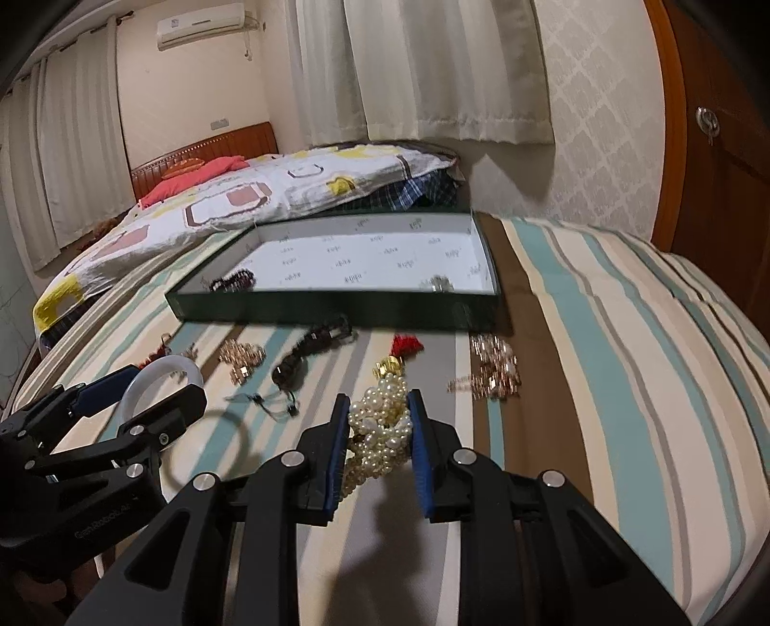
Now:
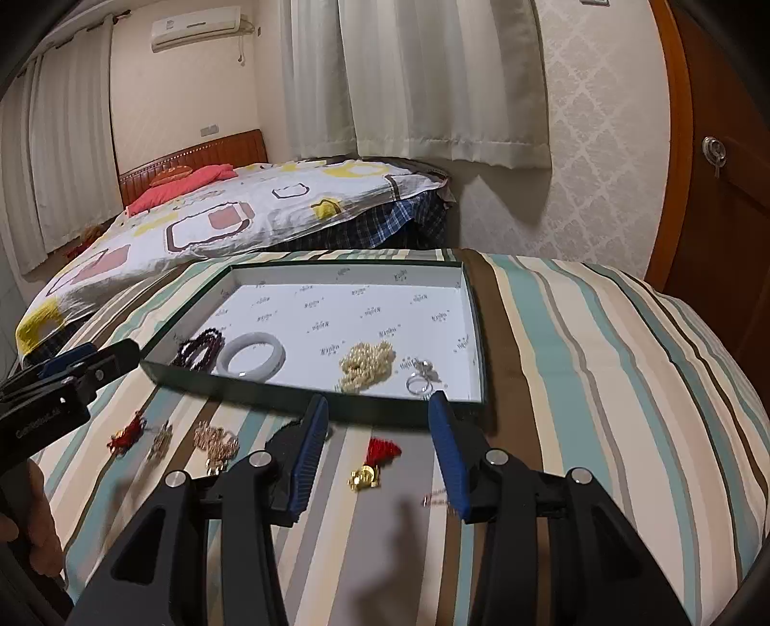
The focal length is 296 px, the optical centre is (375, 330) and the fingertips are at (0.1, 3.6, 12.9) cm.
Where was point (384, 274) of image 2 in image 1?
[400, 223]
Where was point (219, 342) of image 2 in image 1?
[250, 280]
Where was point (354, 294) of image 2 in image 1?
[373, 240]
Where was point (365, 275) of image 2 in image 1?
[382, 225]
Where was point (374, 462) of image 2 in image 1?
[398, 353]
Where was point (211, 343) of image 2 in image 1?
[242, 281]
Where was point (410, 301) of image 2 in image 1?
[425, 243]
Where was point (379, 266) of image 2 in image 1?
[395, 215]
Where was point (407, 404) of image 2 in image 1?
[427, 299]
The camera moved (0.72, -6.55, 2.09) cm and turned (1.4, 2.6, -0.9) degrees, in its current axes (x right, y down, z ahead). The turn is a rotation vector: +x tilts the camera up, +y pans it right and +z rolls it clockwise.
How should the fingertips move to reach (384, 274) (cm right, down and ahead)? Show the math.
Match in image 1: (400, 223)
Lens distortion: too large to triangulate
Depth by eye ≈ 36.6 cm
Right of the camera = (x - centre x) × depth / focal length = (384 - 375) × 36.6 / 296 = 1.1 cm
Down from the camera = (y - centre y) × depth / focal length = (274 - 330) × 36.6 / 296 = -6.9 cm
From the fingertips = (right, down, depth) - fingertips = (1.1, -6.9, 36.6) - (0.1, 3.6, 12.9) = (1.0, -10.5, 23.7) cm
Between the fingers? no
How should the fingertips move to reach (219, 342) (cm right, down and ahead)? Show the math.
Match in image 1: (250, 280)
Lens distortion: too large to triangulate
Depth by eye ≈ 29.3 cm
Right of the camera ≈ -17.2 cm
Down from the camera ≈ 1.3 cm
From the fingertips = (right, down, depth) - fingertips = (-17.2, 1.3, 29.3) - (0.1, 3.6, 12.9) = (-17.3, -2.3, 16.4) cm
Between the fingers? no
